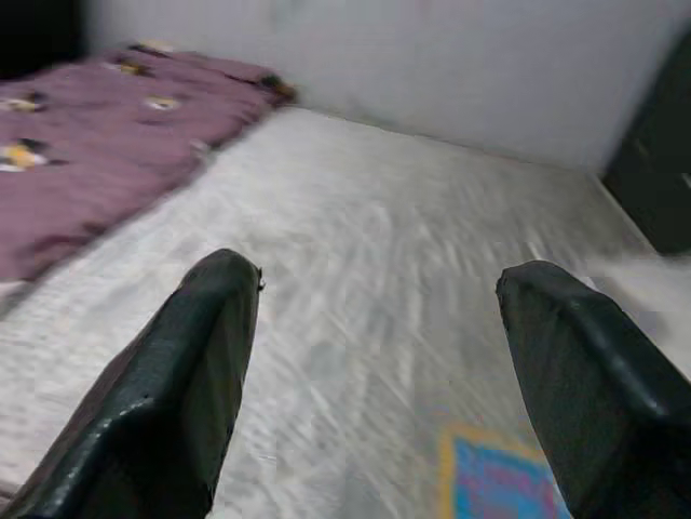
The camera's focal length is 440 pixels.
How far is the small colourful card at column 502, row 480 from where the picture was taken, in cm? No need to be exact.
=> 50 cm
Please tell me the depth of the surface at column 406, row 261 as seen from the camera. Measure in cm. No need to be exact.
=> 83 cm
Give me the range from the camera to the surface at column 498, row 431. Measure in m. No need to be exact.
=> 0.55 m
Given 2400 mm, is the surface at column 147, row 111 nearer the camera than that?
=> yes
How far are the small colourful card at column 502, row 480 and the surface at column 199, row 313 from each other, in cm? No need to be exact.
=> 53 cm
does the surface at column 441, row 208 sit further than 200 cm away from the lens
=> no
